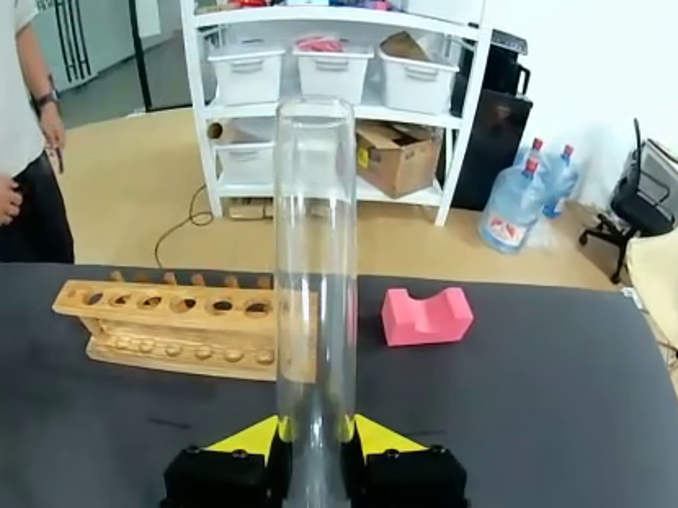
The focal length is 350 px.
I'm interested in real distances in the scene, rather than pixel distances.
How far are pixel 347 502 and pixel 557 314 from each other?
0.406m

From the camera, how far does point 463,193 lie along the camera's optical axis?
1782 mm

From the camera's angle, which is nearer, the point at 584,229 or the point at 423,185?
the point at 423,185

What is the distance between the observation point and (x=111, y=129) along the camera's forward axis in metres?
2.672

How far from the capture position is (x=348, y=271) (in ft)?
0.325

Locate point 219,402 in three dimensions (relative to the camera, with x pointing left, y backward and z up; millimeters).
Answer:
(105, -270, -129)

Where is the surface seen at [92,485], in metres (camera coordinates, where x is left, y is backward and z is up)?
(0.214, -0.189, -0.193)

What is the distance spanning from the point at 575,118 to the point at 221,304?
2.303 meters

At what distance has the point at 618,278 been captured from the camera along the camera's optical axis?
1.528m

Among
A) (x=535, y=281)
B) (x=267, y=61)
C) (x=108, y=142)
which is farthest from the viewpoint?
(x=108, y=142)

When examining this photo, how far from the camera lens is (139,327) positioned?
0.283m

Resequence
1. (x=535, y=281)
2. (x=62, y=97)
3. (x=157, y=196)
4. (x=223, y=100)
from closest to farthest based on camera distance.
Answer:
(x=223, y=100) < (x=535, y=281) < (x=157, y=196) < (x=62, y=97)

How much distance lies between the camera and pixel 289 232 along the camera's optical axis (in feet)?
0.321

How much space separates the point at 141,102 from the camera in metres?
2.870

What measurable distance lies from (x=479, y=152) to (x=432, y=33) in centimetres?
67.5

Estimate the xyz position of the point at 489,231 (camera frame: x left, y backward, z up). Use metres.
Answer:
(-0.761, -1.639, 0.130)

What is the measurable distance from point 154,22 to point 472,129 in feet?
9.581

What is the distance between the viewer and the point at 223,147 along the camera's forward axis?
144.0 cm

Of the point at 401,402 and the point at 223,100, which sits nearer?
the point at 401,402

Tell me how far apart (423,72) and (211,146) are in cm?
95.1

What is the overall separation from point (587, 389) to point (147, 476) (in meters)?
0.457

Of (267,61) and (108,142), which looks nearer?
(267,61)

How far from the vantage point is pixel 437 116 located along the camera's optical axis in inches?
52.56
